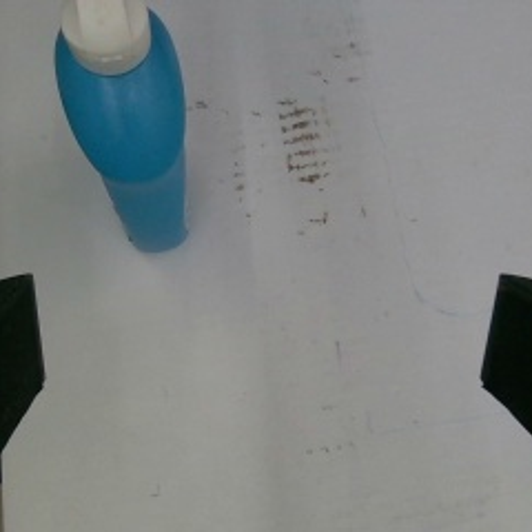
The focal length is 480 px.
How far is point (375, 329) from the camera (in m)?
0.348
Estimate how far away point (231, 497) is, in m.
0.319
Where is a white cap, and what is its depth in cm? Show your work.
Pixel: (107, 25)
Endpoints: (65, 37), (149, 37)
Apparent size = 149 - 65 = 84 px
Real size ≈ 3.1 cm
Depth = focal length × real size / apparent size = 480 × 3.1 / 84 = 17.7 cm
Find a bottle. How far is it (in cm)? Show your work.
Pixel: (120, 83)
Endpoints: (75, 132), (184, 114)
Apparent size = √((184 - 75)² + (132 - 114)²) = 110 px
Real size ≈ 4.7 cm
Depth = focal length × real size / apparent size = 480 × 4.7 / 110 = 20.5 cm
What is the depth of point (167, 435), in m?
0.326
